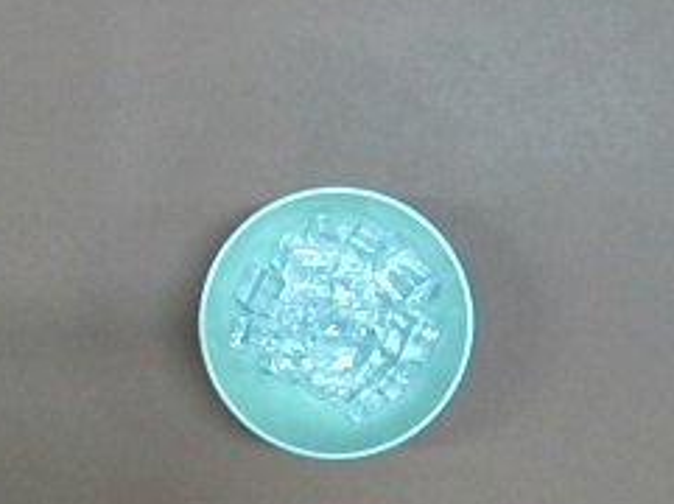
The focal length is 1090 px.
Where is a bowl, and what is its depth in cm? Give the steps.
Location: (339, 329)
Edge pixels: (197, 323), (474, 323)
Span in pixels = 474 - 197 = 277 px
True span ~ 13.8 cm
Distance = focal length * true span / span in pixels = 1090 * 13.8 / 277 = 54.3 cm
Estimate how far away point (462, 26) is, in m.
0.56
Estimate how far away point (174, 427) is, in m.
0.59
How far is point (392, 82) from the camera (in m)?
0.57
